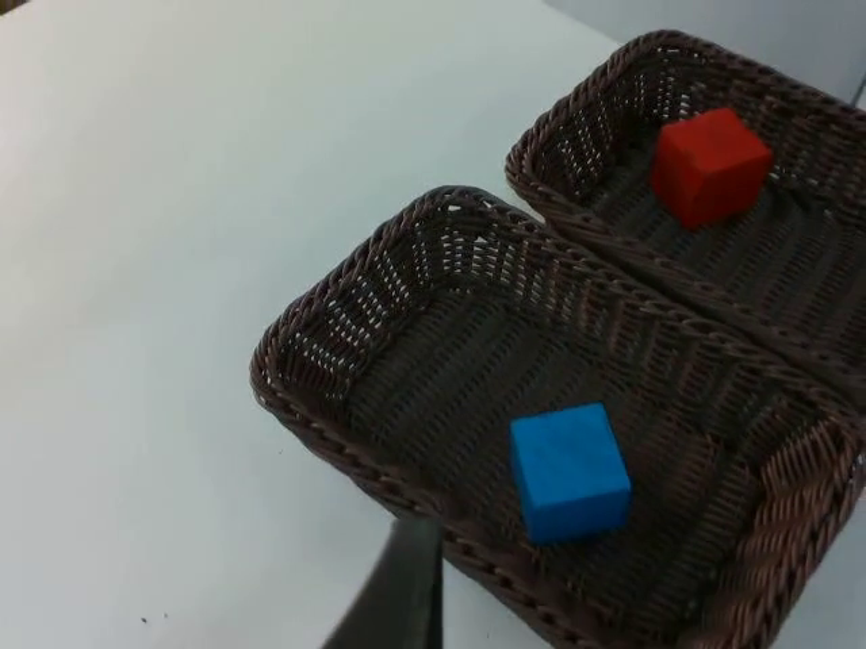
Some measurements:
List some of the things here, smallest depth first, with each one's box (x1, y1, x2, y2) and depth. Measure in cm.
- blue cube: [510, 403, 631, 545], 40.5 cm
- brown wicker basket: [250, 188, 866, 649], 50.3 cm
- red cube: [652, 108, 771, 230], 50.8 cm
- brown wicker basket: [506, 31, 866, 408], 53.0 cm

